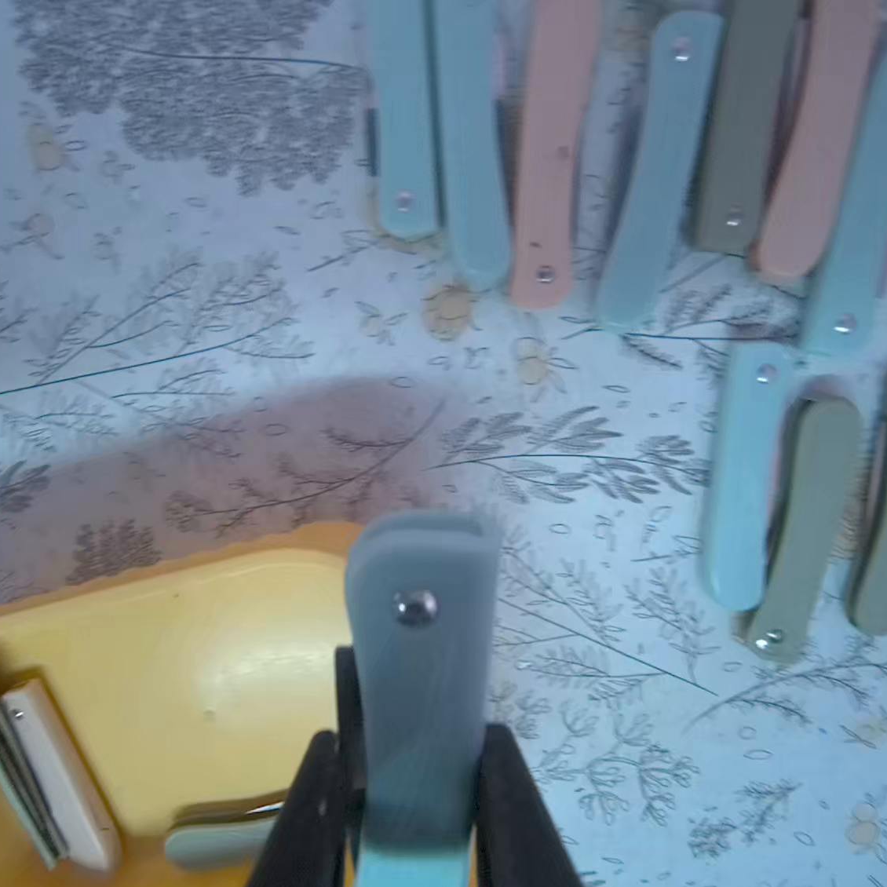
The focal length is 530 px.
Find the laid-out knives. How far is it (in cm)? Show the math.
Location: (822, 506)
Endpoints: (769, 659), (837, 399)
Size in the image = sqrt((837 - 769)^2 + (659 - 399)^2) = 269 px
Physical size: about 9.6 cm
Distance from the camera = focal length * physical size / size in the image = 530 * 9.6 / 269 = 18.9 cm
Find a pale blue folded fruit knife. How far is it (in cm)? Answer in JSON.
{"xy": [421, 587], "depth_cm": 7.3}
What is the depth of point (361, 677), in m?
0.079
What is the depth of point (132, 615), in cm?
23.0
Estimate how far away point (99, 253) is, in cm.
20.6
